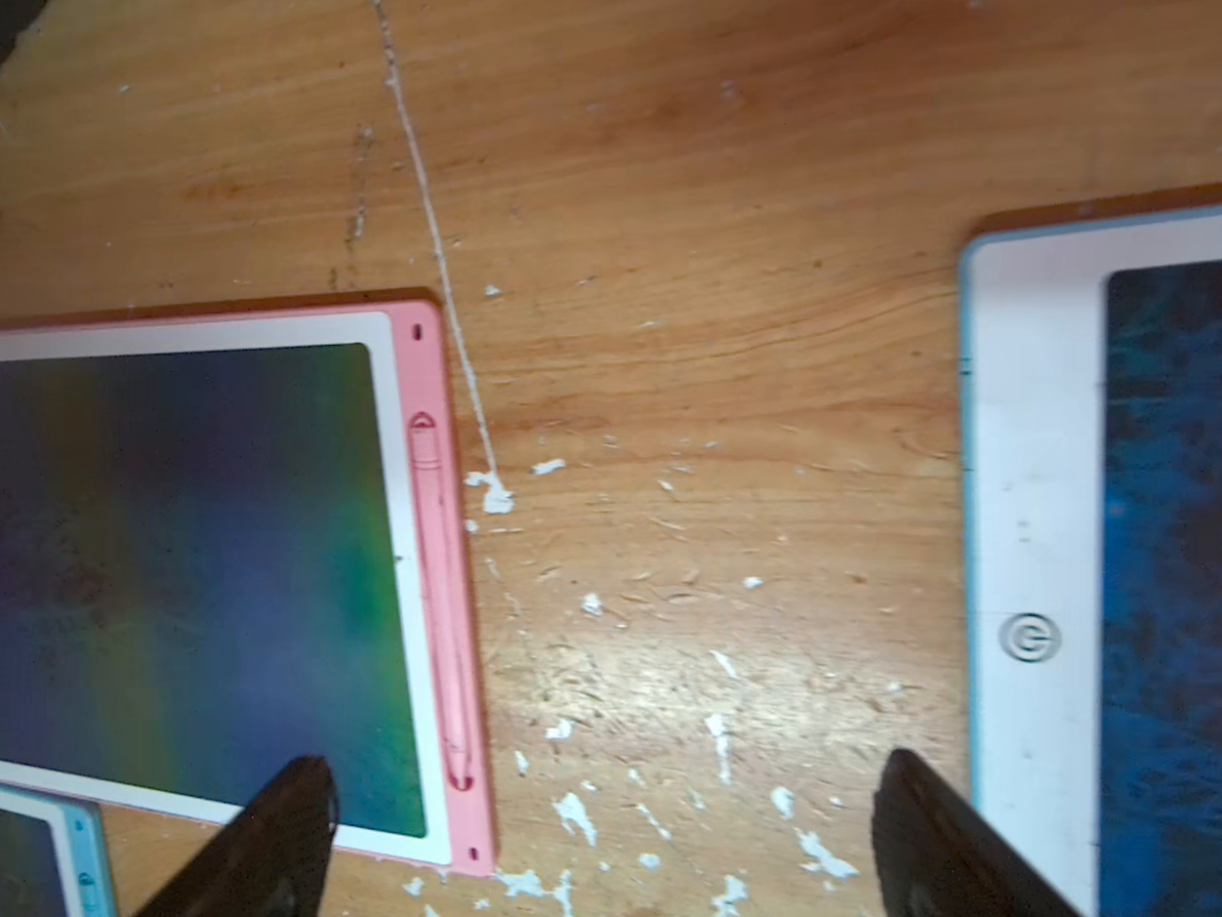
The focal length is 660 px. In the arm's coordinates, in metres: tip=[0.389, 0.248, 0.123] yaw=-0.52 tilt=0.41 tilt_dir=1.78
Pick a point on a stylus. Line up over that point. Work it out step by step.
Stylus: pixel (427, 456)
Spot straight below the gripper: (712, 545)
Gap right in the picture ≈ -0.092 m
Gap up in the picture ≈ 0.019 m
Picture right, in the arm's axes = (cos(yaw), sin(yaw)) = (cos(-0.52), sin(-0.52)) = (0.868, -0.497)
Picture up, in the arm's axes = (-sin(yaw), cos(yaw)) = (0.497, 0.868)
Move = gap right · picture right + gap up · picture up = -0.092 · (0.868, -0.497) + 0.019 · (0.497, 0.868) = (-0.070, 0.062) m
New position = tip + move = (0.389, 0.248) + (-0.070, 0.062) = (0.319, 0.310) m
Length of the move = √((-0.070)² + 0.062²) = 0.094 m
Lined up before the move (within 0.02 m)? 0.094 ≥ 0.02, so no
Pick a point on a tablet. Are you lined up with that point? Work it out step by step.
Tablet: pixel (166, 500)
Spot straight below the gripper: (712, 545)
Gap right in the picture ≈ -0.204 m
Gap up in the picture ≈ -0.005 m, after correcting for the viewing angle (in raw pixels, the point is above the landing spot)
Picture right, in the arm's axes = (cos(yaw), sin(yaw)) = (cos(-0.52), sin(-0.52)) = (0.868, -0.497)
Picture up, in the arm's axes = (-sin(yaw), cos(yaw)) = (0.497, 0.868)
Move = gap right · picture right + gap up · picture up = -0.204 · (0.868, -0.497) + (-0.005) · (0.497, 0.868) = (-0.180, 0.097) m
New position = tip + move = (0.389, 0.248) + (-0.180, 0.097) = (0.209, 0.345) m
Length of the move = √((-0.180)² + 0.097²) = 0.204 m
Lined up (within 0.02 m)? 0.204 ≥ 0.02, so no
